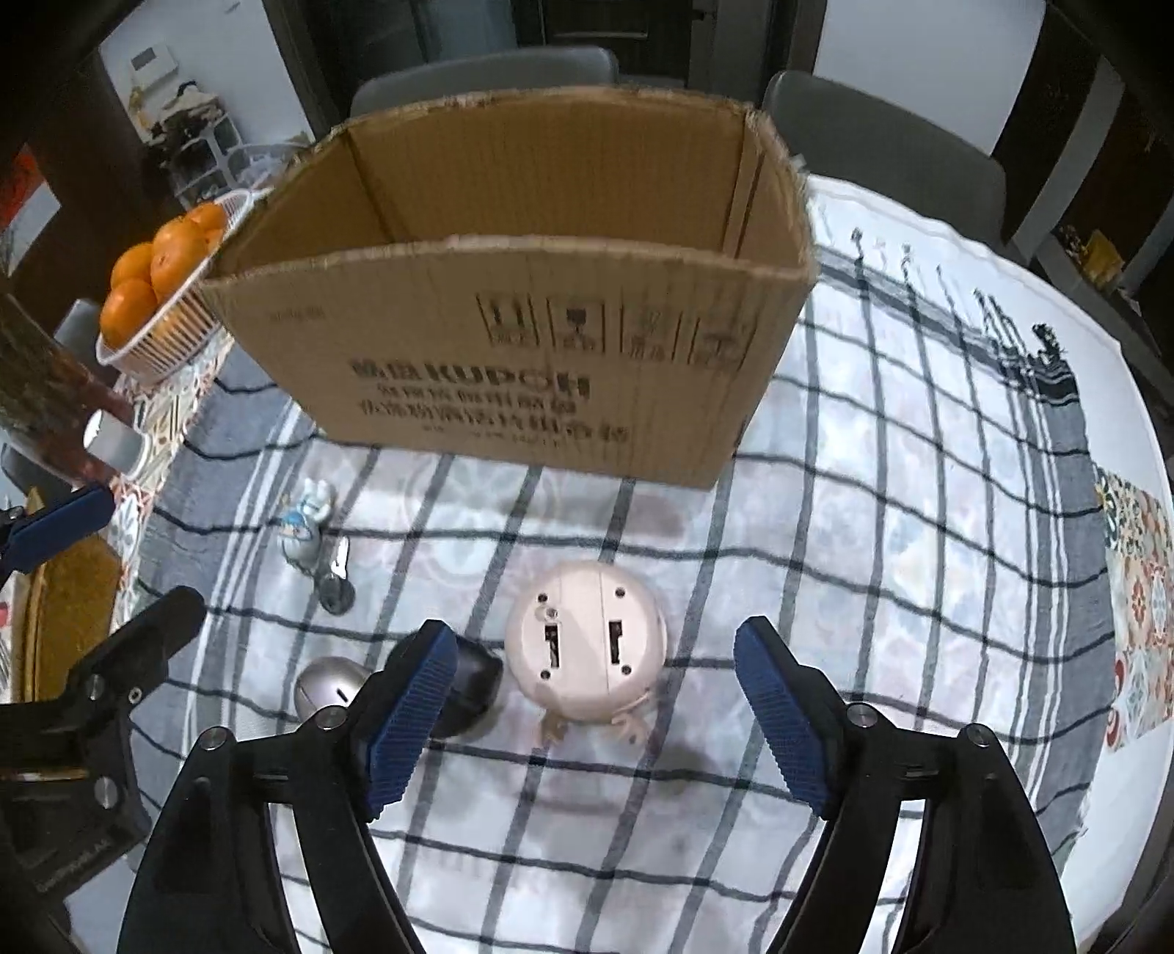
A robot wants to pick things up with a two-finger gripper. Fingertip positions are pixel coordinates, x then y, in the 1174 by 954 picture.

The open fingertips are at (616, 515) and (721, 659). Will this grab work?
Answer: No

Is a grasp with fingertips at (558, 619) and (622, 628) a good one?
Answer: No

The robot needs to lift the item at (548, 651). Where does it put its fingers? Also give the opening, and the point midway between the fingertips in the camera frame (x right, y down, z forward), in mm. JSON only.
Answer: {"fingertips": [[521, 711], [649, 572]], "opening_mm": 90, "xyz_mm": [-4, 64, 204]}

